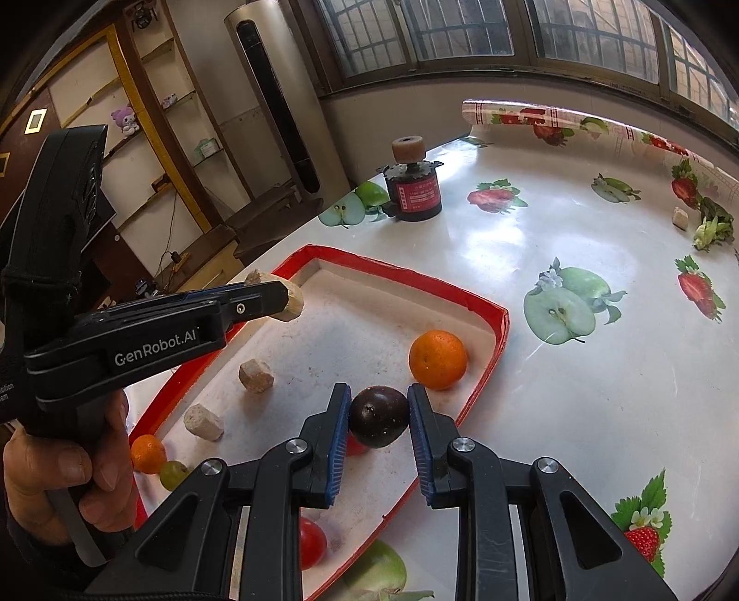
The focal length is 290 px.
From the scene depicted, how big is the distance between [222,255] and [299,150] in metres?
0.826

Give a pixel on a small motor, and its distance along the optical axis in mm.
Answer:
(414,192), 278 mm

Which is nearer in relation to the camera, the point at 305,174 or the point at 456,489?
the point at 456,489

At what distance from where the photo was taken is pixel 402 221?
31.3 centimetres

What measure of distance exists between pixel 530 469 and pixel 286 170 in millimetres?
2246

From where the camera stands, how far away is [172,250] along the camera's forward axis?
158.9cm

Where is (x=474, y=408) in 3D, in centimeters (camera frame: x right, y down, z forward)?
(5.9, 5.5, 16.1)

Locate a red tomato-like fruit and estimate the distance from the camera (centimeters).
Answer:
(312, 541), 11.0 centimeters

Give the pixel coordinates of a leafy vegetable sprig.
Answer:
(714, 227)

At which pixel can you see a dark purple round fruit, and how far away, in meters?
(379, 416), 0.106 meters

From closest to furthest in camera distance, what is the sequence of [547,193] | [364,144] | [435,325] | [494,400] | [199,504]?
[199,504] < [494,400] < [435,325] < [547,193] < [364,144]

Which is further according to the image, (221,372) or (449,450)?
(221,372)

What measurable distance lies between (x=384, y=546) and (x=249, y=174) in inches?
85.83

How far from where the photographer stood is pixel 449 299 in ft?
0.637

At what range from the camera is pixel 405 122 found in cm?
134.5

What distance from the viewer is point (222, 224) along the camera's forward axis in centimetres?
171.3

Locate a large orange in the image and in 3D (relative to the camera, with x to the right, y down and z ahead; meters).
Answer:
(438,359), at (0.034, 0.023, 0.155)

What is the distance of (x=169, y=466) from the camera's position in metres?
0.152

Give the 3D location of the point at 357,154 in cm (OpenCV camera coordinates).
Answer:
(-13.9, -118.1, 180.2)

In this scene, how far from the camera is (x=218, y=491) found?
0.172 feet

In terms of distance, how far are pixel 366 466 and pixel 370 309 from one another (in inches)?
4.81

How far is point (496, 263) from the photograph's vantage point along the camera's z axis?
0.761 feet

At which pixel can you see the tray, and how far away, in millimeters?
(501, 324), 157 millimeters
